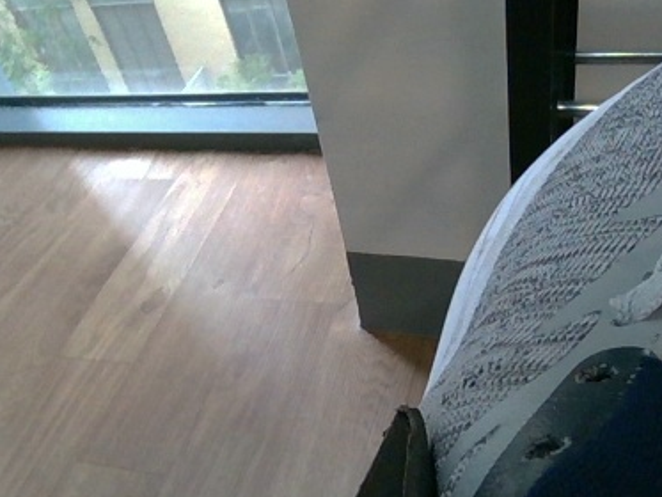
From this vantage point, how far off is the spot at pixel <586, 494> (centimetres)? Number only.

6.1

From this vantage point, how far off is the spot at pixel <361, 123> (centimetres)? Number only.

63.6

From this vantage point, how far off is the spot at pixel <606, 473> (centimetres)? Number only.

6.1

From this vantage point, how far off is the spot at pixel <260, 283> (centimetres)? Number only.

98.5

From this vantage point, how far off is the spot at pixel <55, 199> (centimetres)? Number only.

128.4

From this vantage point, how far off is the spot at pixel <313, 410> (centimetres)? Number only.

79.0

